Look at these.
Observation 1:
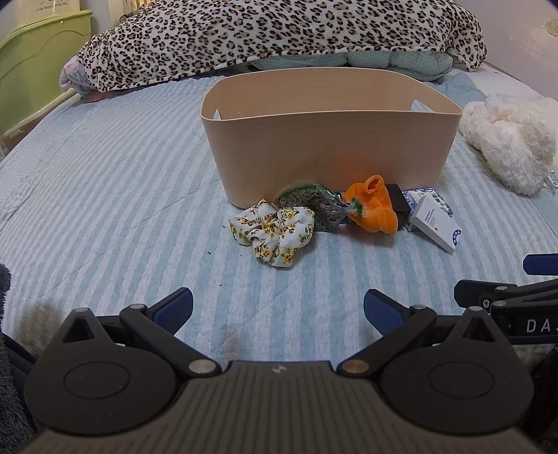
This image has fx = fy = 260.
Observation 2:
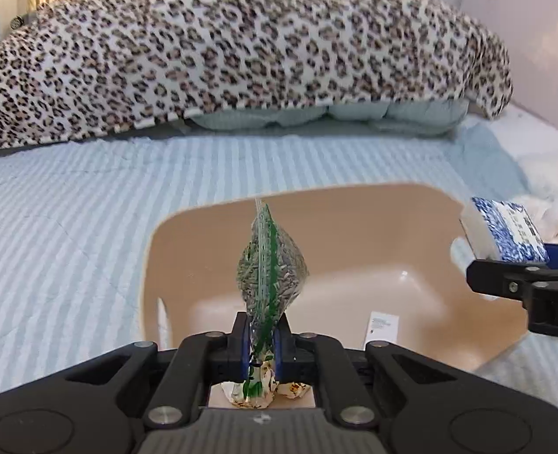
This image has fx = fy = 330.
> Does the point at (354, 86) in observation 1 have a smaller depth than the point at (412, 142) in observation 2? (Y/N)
Y
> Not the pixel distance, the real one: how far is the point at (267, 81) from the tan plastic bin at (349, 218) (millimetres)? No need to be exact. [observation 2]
375 millimetres
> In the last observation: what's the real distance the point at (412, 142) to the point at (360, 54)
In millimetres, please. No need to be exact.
228 millimetres
